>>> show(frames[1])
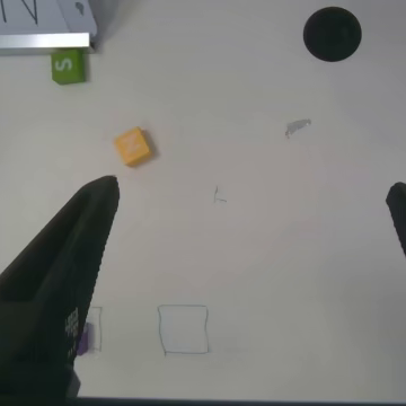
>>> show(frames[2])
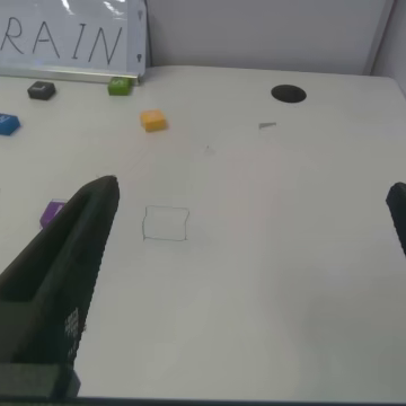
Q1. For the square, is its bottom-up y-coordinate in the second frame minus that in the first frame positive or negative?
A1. Positive.

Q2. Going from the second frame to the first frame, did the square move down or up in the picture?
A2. Down.

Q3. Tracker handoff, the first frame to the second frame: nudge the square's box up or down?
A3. Up.

